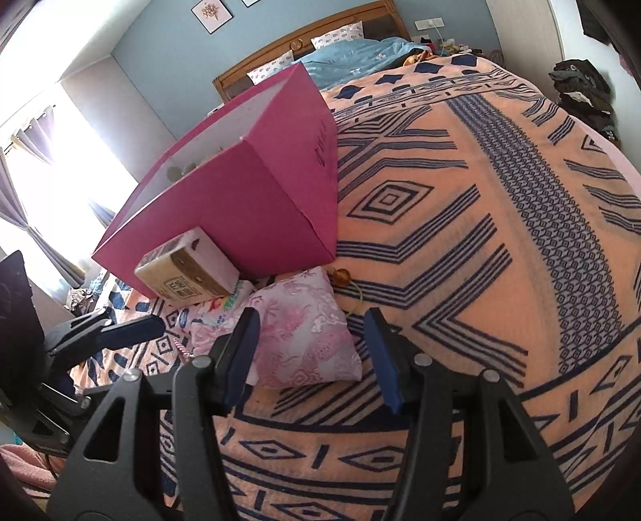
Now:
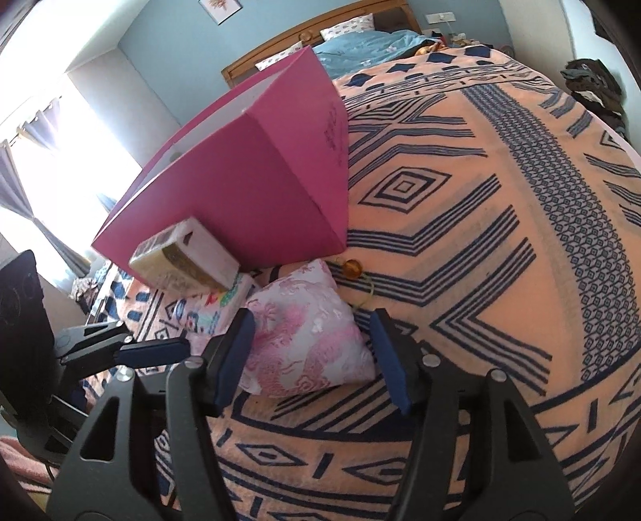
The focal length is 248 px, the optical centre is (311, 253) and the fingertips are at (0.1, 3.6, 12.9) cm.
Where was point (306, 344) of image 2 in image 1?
[305, 342]
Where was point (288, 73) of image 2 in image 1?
[281, 94]
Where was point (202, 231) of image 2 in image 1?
[207, 239]
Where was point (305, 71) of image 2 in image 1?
[296, 90]
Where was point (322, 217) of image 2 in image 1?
[313, 231]
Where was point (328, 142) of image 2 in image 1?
[318, 159]
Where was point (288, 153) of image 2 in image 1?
[282, 175]
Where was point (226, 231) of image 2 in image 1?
[225, 242]
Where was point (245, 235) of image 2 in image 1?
[243, 247]
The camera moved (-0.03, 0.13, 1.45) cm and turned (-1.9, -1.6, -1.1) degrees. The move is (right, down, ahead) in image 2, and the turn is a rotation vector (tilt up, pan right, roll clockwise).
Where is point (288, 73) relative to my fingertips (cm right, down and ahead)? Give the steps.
Match in image 1: (281, 94)
Lens distortion: too large to triangulate
Depth by eye ≈ 13.2 cm
Right of the camera ≈ -1.5 cm
Down from the camera ≈ -11.8 cm
From the fingertips = (right, down, depth) - fingertips = (-1.5, -11.8, 13.2) - (0.1, 3.6, 12.9) = (-1.6, -15.4, 0.3) cm
Between the fingers? no
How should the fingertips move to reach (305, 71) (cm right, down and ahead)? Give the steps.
Match in image 1: (296, 90)
Lens distortion: too large to triangulate
Depth by eye ≈ 16.6 cm
Right of the camera ≈ -0.5 cm
Down from the camera ≈ -15.2 cm
From the fingertips = (right, down, depth) - fingertips = (-0.5, -15.2, 16.6) - (0.1, 3.6, 12.9) = (-0.6, -18.8, 3.7) cm
Between the fingers? no
